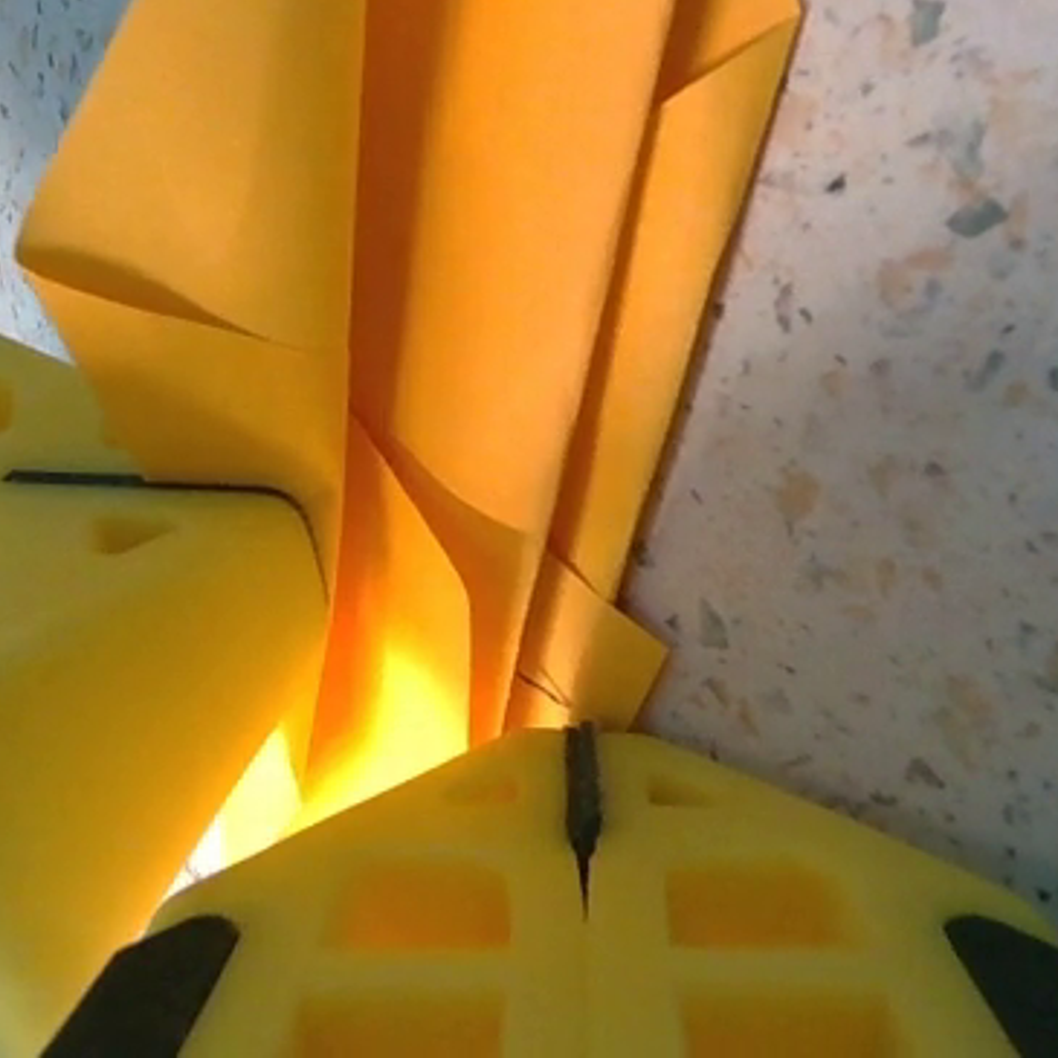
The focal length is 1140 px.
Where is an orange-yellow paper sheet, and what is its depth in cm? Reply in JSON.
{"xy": [384, 210], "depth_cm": 8.4}
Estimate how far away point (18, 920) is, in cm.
7.0
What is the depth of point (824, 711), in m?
0.078
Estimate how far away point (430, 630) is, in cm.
9.6
